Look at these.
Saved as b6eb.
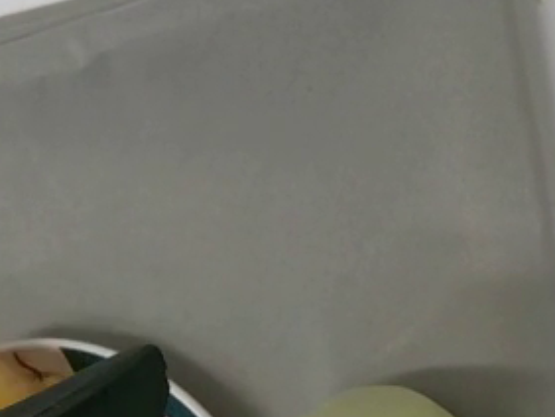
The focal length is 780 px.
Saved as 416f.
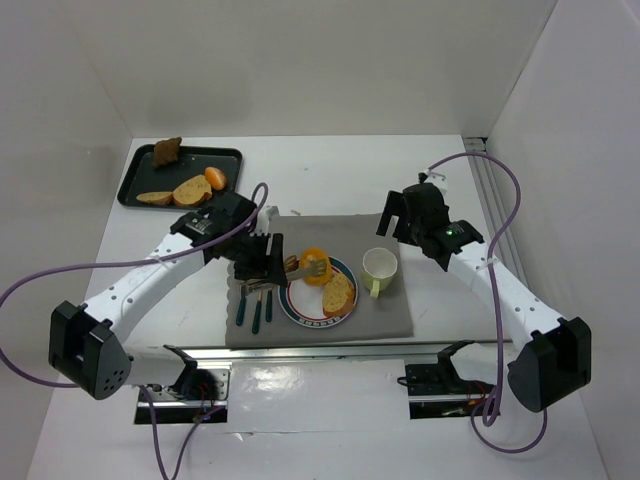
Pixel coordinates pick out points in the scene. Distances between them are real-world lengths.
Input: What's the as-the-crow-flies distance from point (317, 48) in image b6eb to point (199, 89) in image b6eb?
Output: 0.053m
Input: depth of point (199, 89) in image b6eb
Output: 0.325m
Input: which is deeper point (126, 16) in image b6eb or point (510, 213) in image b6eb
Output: point (126, 16) in image b6eb
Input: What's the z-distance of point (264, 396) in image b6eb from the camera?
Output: 0.316m
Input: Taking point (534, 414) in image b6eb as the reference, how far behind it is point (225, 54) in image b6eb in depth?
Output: 0.050m
